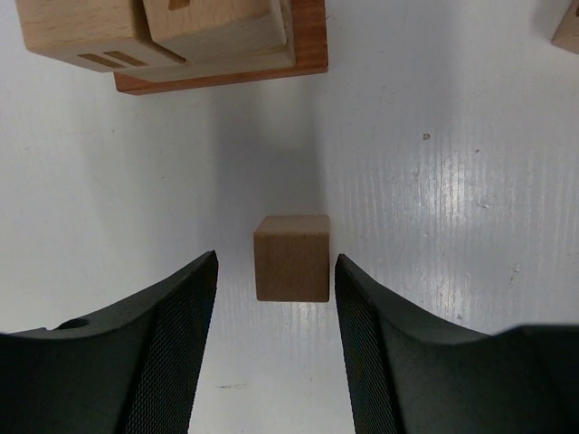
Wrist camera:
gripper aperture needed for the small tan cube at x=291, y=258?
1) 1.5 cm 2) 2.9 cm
2)
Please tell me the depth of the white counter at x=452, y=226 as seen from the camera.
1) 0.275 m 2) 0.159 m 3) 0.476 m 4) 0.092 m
2)
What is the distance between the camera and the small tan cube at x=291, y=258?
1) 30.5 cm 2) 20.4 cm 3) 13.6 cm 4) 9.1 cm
3)
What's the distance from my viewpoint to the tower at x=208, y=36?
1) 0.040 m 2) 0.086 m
2)
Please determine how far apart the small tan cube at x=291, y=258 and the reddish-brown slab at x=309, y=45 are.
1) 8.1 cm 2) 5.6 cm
1)
